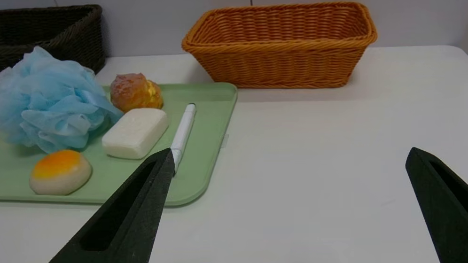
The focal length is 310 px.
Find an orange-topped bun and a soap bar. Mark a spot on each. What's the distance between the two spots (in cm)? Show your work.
Orange-topped bun: at (60, 173), depth ~ 34.7 cm
Soap bar: at (129, 140), depth ~ 38.6 cm
Offset in the image plane ~ 7.6 cm
Depth offset = 38.6 - 34.7 = 3.9 cm
Total distance = sqrt(offset in the image plane**2 + depth offset**2) = sqrt(7.6**2 + 3.9**2) = 8.5 cm
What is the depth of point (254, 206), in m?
0.33
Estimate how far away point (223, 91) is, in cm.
51.1
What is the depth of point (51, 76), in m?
0.38
